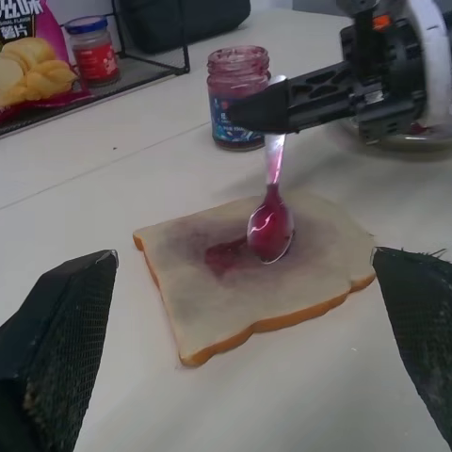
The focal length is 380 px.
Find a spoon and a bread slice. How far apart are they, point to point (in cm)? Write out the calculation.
Spoon: at (271, 219), depth ≈ 20.4 cm
Bread slice: at (258, 277), depth ≈ 20.8 cm
Gap in the image plane ≈ 3.2 cm
Depth gap = 20.8 - 20.4 = 0.4 cm
Total distance = sqrt(gap in the image plane^2 + depth gap^2) = sqrt(3.2^2 + 0.4^2) = 3.2 cm
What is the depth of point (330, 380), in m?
0.17
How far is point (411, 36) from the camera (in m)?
0.18
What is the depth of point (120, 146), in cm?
37.7
